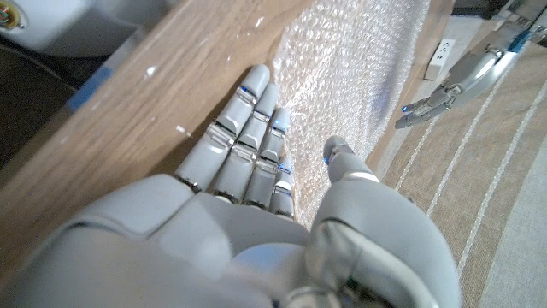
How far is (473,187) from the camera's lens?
0.616m

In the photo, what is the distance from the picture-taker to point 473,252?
1.794ft

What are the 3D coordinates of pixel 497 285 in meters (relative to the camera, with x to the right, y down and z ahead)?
(0.580, 0.302, 0.500)

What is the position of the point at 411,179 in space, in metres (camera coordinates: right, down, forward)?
(0.501, 0.063, 0.707)

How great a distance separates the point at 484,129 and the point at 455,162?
158 mm

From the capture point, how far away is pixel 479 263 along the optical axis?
533 millimetres

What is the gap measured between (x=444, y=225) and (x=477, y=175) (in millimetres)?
194

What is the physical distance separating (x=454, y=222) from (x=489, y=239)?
0.079 metres

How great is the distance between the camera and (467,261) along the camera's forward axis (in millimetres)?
544

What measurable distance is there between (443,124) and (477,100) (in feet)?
0.492

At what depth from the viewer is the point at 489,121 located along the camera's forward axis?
2.262 feet

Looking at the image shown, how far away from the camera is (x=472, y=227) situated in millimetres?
573

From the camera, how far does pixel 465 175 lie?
25.19 inches

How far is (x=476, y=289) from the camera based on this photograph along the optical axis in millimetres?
512

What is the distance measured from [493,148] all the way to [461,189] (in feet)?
0.588

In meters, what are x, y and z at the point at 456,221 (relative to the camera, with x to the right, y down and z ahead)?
(0.563, 0.175, 0.594)

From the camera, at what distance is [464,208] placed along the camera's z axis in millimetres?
601
